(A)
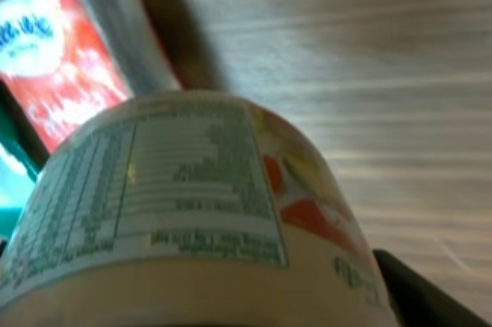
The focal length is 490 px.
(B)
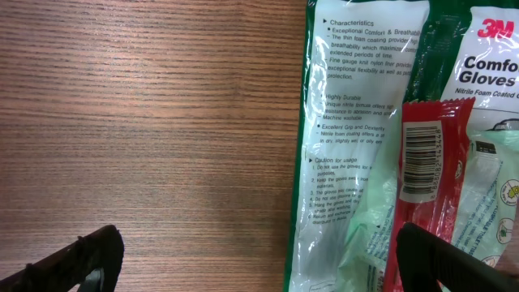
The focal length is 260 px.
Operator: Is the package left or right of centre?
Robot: right
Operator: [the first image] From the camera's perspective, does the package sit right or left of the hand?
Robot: left
